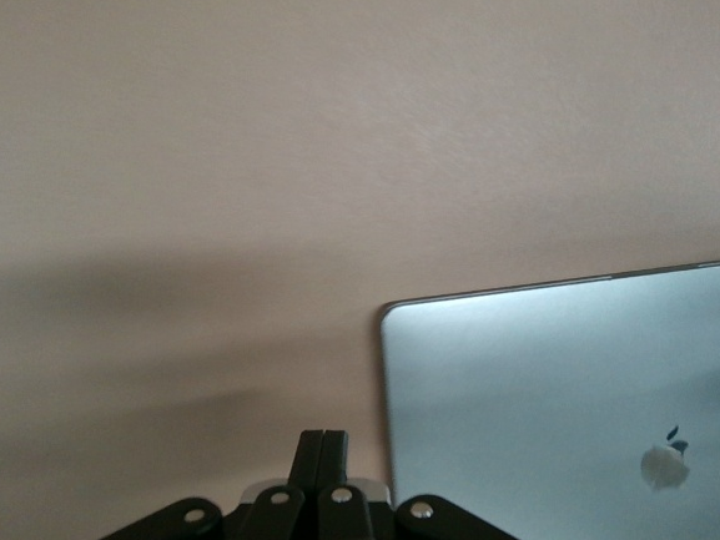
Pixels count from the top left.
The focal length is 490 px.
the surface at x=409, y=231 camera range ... 23.6 cm
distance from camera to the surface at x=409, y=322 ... 23.5 cm
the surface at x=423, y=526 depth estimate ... 10.3 cm
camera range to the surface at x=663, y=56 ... 24.9 cm
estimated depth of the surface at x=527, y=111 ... 23.9 cm
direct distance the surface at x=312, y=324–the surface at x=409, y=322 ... 4.7 cm
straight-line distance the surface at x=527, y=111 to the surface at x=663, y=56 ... 8.0 cm
